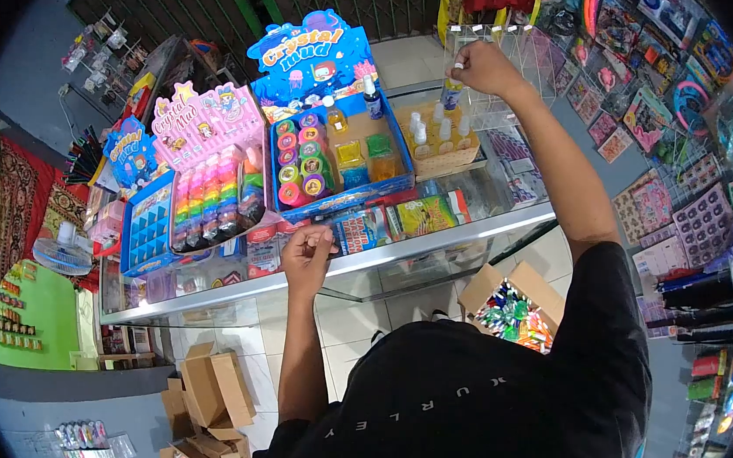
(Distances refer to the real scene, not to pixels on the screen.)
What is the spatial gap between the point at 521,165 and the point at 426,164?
0.326 meters

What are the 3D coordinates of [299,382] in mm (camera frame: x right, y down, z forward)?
(-115, 257, 389)

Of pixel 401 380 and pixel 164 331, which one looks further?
pixel 164 331

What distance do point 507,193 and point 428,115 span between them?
31.5cm

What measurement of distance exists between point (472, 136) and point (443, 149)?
6.4 cm

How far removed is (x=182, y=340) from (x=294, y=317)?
188.4 centimetres

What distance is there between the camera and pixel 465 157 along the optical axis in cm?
46.0

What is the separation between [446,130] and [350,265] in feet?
0.946

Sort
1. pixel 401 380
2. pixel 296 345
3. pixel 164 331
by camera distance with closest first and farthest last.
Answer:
pixel 296 345
pixel 401 380
pixel 164 331

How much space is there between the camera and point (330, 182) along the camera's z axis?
1.558 ft

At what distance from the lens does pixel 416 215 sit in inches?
26.05

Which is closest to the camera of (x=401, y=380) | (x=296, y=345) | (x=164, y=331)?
(x=296, y=345)

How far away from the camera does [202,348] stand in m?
1.330

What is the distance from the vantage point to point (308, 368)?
15.87 inches

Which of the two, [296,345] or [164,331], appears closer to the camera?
[296,345]

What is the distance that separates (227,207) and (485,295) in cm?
81.2

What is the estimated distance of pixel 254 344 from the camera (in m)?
1.486

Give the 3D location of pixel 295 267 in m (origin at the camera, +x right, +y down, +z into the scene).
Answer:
(-0.110, 0.059, 0.406)

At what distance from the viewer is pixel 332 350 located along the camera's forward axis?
4.663ft

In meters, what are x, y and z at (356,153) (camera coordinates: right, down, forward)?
(-0.021, -0.150, 0.523)

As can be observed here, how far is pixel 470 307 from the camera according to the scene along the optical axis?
82.2 centimetres

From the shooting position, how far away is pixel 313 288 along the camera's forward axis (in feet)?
1.360
